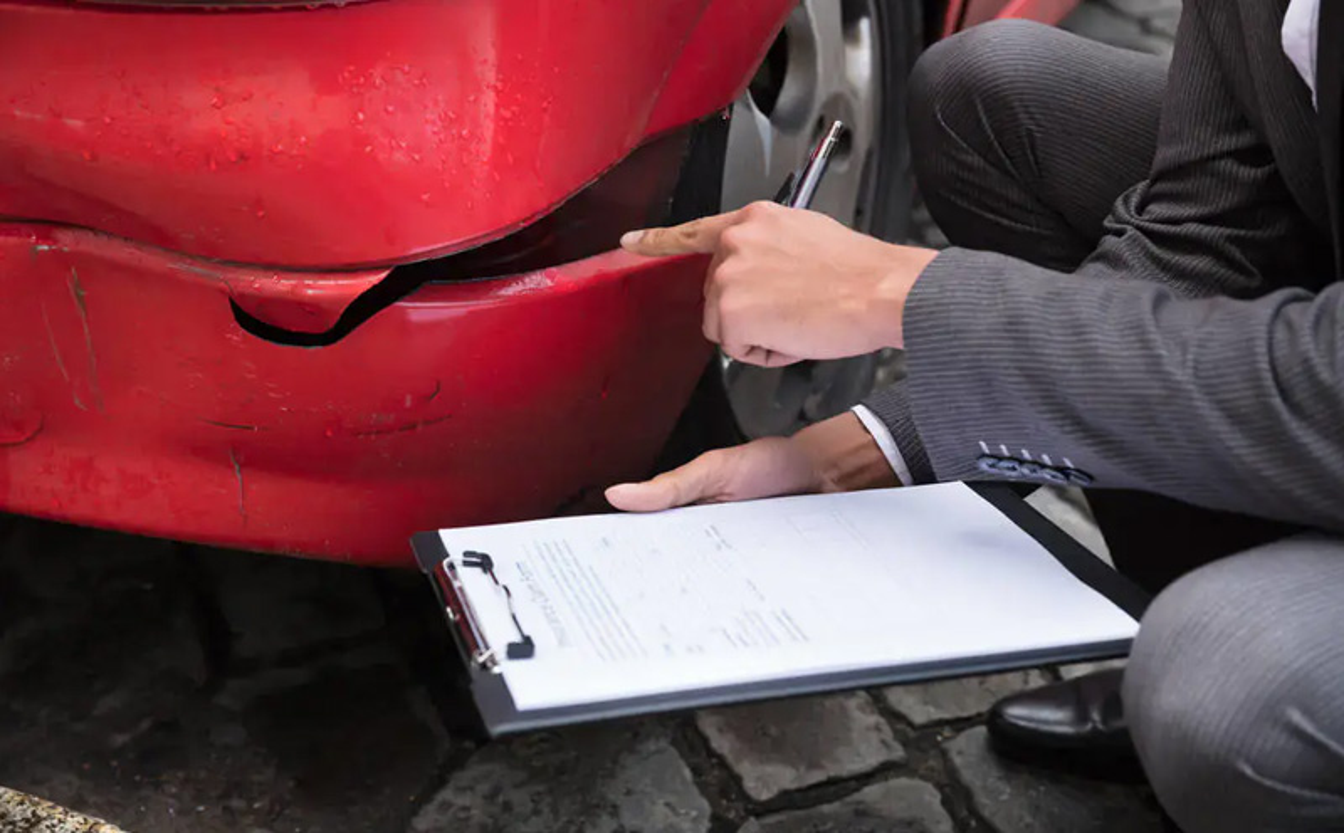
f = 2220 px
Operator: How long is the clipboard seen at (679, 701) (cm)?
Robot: Approximately 31 cm
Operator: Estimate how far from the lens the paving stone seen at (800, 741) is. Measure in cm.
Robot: Approximately 130 cm
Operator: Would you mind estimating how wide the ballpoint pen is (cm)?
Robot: Approximately 1 cm
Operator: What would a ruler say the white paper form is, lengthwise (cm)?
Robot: Approximately 30 cm
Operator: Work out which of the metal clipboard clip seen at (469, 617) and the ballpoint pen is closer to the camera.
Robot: The metal clipboard clip
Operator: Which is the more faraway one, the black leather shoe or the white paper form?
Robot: The black leather shoe
